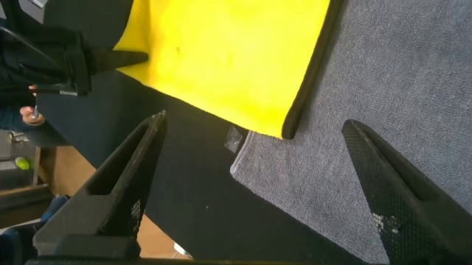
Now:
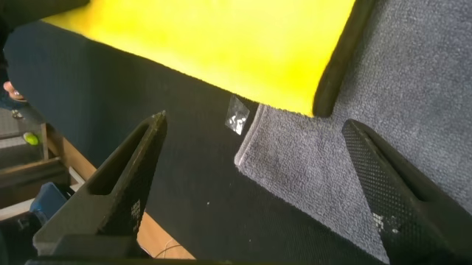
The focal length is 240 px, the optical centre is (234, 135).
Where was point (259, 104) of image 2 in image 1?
[249, 130]
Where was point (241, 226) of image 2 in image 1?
[232, 223]
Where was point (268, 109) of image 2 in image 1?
[254, 134]
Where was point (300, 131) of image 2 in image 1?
[275, 149]
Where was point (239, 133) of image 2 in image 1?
[234, 151]
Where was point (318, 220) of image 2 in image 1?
[286, 211]
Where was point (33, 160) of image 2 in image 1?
[20, 186]
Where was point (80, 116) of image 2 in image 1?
[103, 138]
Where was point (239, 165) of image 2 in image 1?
[233, 173]
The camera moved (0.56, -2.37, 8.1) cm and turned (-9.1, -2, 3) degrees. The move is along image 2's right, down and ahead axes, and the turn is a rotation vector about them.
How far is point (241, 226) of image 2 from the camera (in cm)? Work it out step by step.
Match in image 1: (232, 223)
Lens distortion: small
Corrected for the turn = (232, 223) rotated by (9.1, 2, -3) degrees = (244, 182)
Parallax in y = 182 − 226 = -44 px
Pixels from centre = 182 − 135 = 47 px
Depth = (focal length × move down − pixels from centre × move ahead) / parallax = (240 × (-2.37) − 47 × 8.1) / (-44) = (-568.8 − 380.7) / (-44) = -949.5 / (-44) = 21.6 cm
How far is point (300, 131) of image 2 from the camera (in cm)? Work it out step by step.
Match in image 1: (275, 149)
Lens distortion: small
Corrected for the turn = (275, 149) rotated by (9.1, 2, -3) degrees = (284, 108)
Parallax in y = 108 − 131 = -23 px
Pixels from centre = 108 − 135 = -27 px
Depth = (focal length × move down − pixels from centre × move ahead) / parallax = (240 × (-2.37) − (-27) × 8.1) / (-23) = (-568.8 − (-218.7)) / (-23) = -350.1 / (-23) = 15.2 cm
